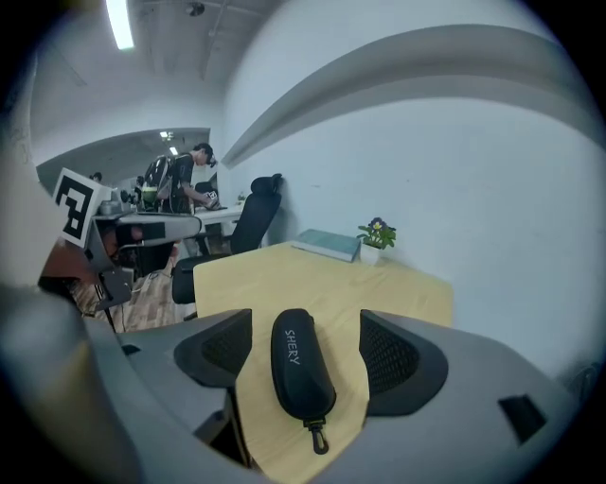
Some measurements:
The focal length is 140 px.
* **point column 422, row 284 observed depth:** 356 millimeters
* **point column 291, row 132 depth estimate:** 803 millimeters
* **farther from camera (point column 353, row 203 vs point column 422, row 273):** Point column 353, row 203
* **point column 348, row 248 z distance from camera:** 499 millimeters
